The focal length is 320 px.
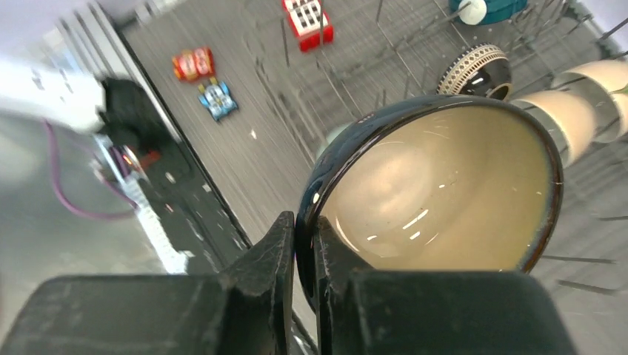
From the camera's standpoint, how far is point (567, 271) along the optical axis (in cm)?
48.6

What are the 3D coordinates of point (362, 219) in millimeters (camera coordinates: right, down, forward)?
(31, 22, 187)

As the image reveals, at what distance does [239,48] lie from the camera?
59.2cm

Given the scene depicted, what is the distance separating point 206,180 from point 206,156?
43 mm

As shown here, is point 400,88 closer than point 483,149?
No

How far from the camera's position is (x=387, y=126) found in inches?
4.59

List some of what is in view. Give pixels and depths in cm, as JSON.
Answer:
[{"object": "dark blue bowl", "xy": [444, 192], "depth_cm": 18.1}]

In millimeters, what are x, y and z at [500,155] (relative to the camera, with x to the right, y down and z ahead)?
(93, -13, 155)

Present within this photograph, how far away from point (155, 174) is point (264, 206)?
0.196 meters

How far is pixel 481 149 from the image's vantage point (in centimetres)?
15.8

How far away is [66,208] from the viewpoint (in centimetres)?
54.4

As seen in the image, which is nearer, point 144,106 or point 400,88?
point 144,106

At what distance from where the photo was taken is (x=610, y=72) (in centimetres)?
40.5

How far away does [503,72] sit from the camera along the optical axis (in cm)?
43.7

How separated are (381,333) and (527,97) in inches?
19.90

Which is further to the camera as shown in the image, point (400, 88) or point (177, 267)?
point (400, 88)

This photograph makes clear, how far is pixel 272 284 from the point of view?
69 mm

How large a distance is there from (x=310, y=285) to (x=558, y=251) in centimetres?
53.7
